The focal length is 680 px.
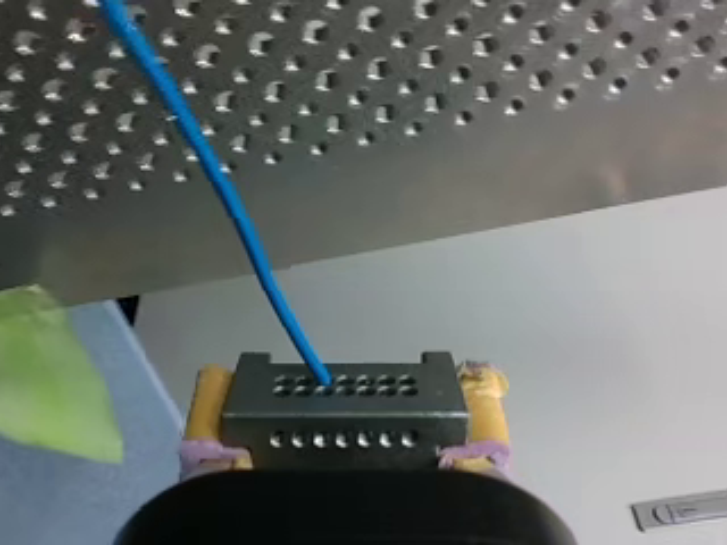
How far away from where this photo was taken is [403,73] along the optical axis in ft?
0.864

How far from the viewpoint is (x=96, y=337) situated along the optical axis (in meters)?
0.391

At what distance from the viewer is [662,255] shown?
0.757 meters

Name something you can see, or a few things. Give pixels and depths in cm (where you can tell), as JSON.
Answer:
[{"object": "cable", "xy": [196, 146]}, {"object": "grey connector", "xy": [344, 428], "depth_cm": 12.0}]

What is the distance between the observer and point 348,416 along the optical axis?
12.0cm

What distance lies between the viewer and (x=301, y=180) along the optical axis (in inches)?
11.75

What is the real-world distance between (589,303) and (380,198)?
0.505 m

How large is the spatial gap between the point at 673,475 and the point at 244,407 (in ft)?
2.196

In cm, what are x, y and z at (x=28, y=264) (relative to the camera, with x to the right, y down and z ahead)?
(-16.1, -0.4, 32.4)

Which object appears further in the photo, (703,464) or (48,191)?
(703,464)

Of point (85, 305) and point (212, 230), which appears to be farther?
point (85, 305)

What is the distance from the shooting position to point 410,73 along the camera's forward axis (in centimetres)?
26.4

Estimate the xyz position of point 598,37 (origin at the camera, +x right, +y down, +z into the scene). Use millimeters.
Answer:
(86, -86, 259)

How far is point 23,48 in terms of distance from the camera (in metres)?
0.243

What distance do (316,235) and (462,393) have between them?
204mm

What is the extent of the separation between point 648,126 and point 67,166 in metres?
0.243

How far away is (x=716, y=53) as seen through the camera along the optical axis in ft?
0.881

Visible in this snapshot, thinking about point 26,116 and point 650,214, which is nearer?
point 26,116
